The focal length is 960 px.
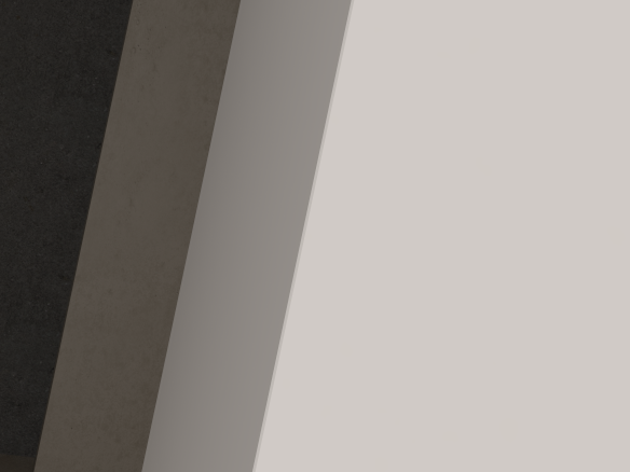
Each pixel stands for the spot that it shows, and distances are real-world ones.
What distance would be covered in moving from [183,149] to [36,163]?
0.97 metres

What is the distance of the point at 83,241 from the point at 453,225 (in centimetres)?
301

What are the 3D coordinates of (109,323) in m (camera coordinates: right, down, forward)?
(-0.74, 0.32, 3.53)

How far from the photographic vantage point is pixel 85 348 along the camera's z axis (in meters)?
3.52

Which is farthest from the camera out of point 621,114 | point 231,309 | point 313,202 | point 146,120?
point 146,120

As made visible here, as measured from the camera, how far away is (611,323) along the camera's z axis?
66 centimetres

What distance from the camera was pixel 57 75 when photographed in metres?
4.19

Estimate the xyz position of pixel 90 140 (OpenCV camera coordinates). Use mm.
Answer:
(-971, -416, 4241)

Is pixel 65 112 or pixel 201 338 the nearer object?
pixel 201 338

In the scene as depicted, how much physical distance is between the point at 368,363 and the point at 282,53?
31 cm

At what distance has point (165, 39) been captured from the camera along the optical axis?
11.5 feet

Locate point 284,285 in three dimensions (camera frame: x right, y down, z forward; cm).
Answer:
(-2, 3, 62)

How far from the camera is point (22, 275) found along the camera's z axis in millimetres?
4226

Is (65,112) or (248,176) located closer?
(248,176)

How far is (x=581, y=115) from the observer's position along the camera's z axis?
64 centimetres

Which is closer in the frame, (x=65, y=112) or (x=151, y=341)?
(x=151, y=341)

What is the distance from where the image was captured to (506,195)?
2.07 feet

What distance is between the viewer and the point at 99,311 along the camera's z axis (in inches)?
139

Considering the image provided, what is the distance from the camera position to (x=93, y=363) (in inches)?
139

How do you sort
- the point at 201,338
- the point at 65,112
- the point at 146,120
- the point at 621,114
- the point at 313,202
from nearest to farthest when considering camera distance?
the point at 313,202, the point at 621,114, the point at 201,338, the point at 146,120, the point at 65,112

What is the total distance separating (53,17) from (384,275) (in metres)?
3.85

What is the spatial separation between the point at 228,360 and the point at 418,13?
1.05ft

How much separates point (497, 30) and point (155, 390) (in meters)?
3.13
